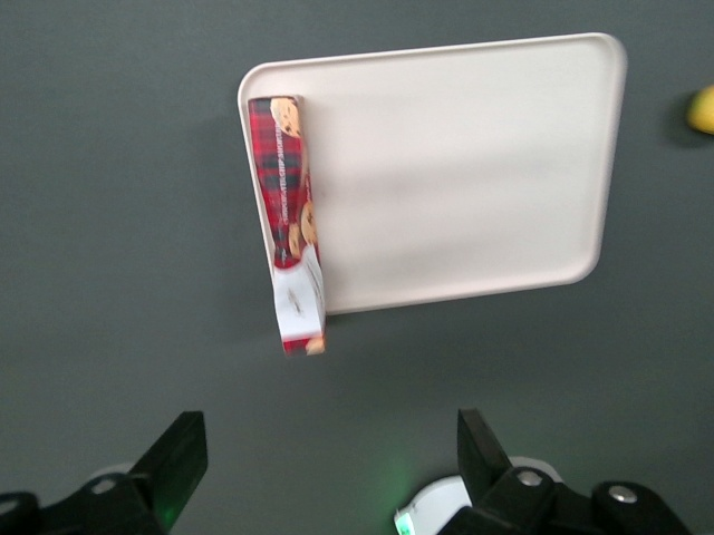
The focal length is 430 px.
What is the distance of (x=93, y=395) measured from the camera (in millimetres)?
477

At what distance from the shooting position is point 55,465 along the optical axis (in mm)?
507

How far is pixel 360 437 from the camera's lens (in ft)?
1.766

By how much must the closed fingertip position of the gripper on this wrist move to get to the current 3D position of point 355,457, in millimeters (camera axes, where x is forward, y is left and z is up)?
(386, -6, -182)

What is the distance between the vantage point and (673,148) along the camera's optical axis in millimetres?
439

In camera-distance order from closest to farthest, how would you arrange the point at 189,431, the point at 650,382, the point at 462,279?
the point at 189,431, the point at 462,279, the point at 650,382

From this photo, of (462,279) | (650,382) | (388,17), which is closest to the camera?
(388,17)

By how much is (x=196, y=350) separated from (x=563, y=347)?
1.402 ft

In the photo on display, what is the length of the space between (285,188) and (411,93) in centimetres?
15.0

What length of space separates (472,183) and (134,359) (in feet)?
1.326

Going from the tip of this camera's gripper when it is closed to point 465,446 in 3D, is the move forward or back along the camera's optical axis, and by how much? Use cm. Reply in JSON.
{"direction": "back", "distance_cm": 2.9}

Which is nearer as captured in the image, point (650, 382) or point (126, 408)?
point (126, 408)

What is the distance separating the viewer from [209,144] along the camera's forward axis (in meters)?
0.394

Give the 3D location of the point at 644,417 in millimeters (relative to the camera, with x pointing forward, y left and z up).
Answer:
(574, -379, -193)

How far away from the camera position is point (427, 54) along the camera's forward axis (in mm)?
382

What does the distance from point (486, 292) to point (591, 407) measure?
0.769ft

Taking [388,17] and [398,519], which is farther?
[398,519]

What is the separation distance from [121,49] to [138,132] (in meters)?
0.066

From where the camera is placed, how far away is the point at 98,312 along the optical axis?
44.3cm

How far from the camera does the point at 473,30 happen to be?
0.380 meters

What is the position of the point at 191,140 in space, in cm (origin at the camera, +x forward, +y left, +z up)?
(39.2, 15.3, 12.0)

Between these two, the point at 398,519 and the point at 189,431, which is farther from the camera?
the point at 398,519

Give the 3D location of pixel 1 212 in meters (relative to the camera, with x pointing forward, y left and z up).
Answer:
(0.399, 0.332, 0.057)

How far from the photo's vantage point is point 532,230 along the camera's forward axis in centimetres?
46.0

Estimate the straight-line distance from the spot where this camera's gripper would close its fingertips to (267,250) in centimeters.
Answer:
28.7

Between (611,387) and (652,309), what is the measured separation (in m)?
0.113

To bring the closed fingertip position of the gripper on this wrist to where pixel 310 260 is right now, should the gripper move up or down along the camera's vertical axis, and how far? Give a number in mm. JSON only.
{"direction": "up", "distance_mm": 64}
